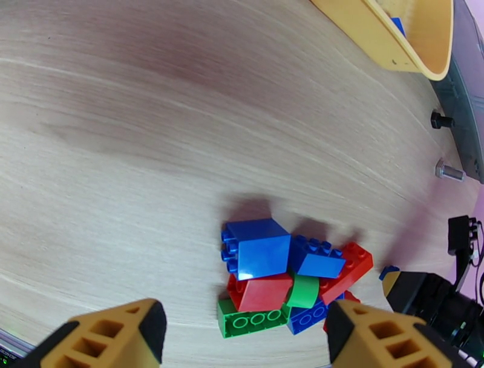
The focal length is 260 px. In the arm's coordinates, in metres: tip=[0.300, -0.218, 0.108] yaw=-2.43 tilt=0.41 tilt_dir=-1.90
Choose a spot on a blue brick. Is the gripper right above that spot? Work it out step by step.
Blue brick: pixel (256, 244)
Going straight down, the gripper lands at: (196, 221)
Offset right in the picture: about 0.033 m
Offset up in the picture: about -0.009 m
Picture right, in the arm's axes = (cos(yaw), sin(yaw)) = (cos(-2.43), sin(-2.43)) = (-0.757, -0.653)
Picture up, in the arm's axes = (-sin(yaw), cos(yaw)) = (0.653, -0.757)
Move = offset right * picture right + offset up * picture up = 0.033 * (-0.757, -0.653) + (-0.009) * (0.653, -0.757) = (-0.031, -0.015) m
Goal = tip + move = (0.300, -0.218) + (-0.031, -0.015) = (0.269, -0.233) m
Distance to move = sqrt((-0.031)^2 + (-0.015)^2) = 0.034 m
Lined up (within 0.02 m)? 0.034 >= 0.02, so no
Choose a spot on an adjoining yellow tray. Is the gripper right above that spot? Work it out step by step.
Adjoining yellow tray: pixel (422, 51)
Going straight down, the gripper lands at: (196, 221)
Offset right in the picture: about 0.213 m
Offset up in the picture: about 0.160 m
Picture right, in the arm's axes = (cos(yaw), sin(yaw)) = (cos(-2.43), sin(-2.43)) = (-0.757, -0.653)
Picture up, in the arm's axes = (-sin(yaw), cos(yaw)) = (0.653, -0.757)
Move = offset right * picture right + offset up * picture up = 0.213 * (-0.757, -0.653) + 0.160 * (0.653, -0.757) = (-0.057, -0.260) m
Goal = tip + move = (0.300, -0.218) + (-0.057, -0.260) = (0.243, -0.478) m
Distance to move = sqrt((-0.057)^2 + (-0.260)^2) = 0.266 m
Lined up (within 0.02 m)? 0.266 >= 0.02, so no
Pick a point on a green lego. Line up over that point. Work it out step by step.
Green lego: pixel (303, 294)
Going straight down, the gripper lands at: (196, 221)
Offset right in the picture: about 0.080 m
Offset up in the picture: about -0.069 m
Picture right, in the arm's axes = (cos(yaw), sin(yaw)) = (cos(-2.43), sin(-2.43)) = (-0.757, -0.653)
Picture up, in the arm's axes = (-sin(yaw), cos(yaw)) = (0.653, -0.757)
Move = offset right * picture right + offset up * picture up = 0.080 * (-0.757, -0.653) + (-0.069) * (0.653, -0.757) = (-0.106, 0.000) m
Goal = tip + move = (0.300, -0.218) + (-0.106, 0.000) = (0.194, -0.218) m
Distance to move = sqrt((-0.106)^2 + 0.000^2) = 0.106 m
Lined up before the move (within 0.02 m)? 0.106 >= 0.02, so no
